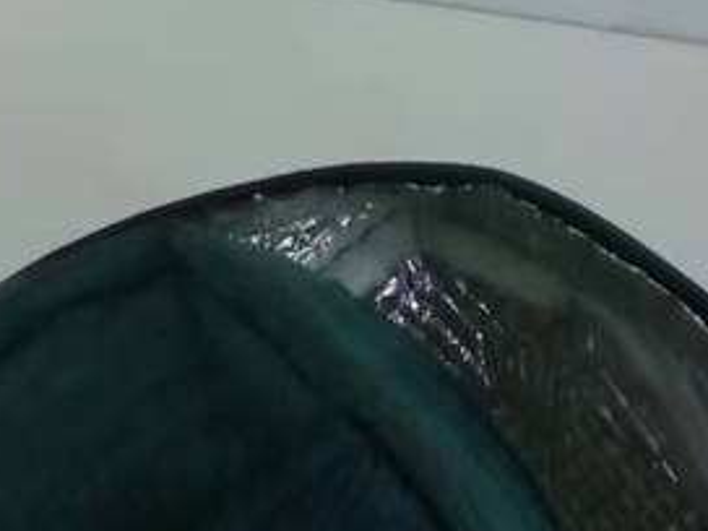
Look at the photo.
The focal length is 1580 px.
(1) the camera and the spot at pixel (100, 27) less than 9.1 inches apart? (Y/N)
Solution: N
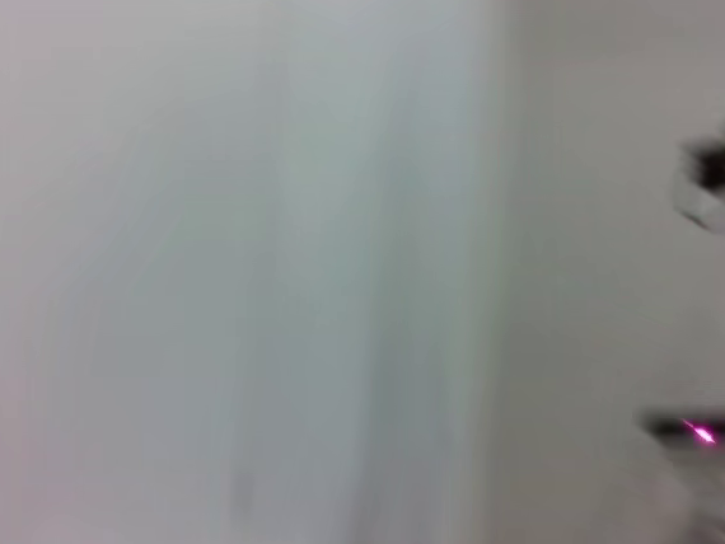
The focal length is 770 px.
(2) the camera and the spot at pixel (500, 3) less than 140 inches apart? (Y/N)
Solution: Y
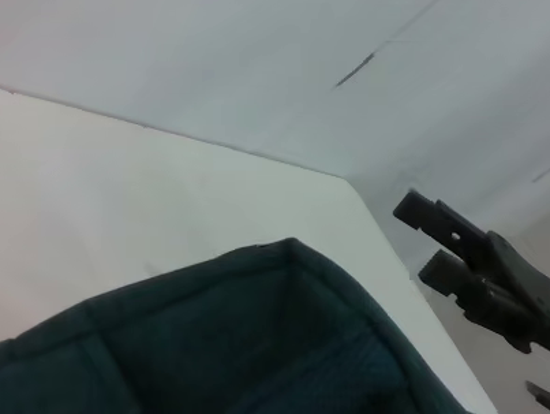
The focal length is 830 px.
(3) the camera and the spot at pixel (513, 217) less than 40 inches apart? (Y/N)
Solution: N
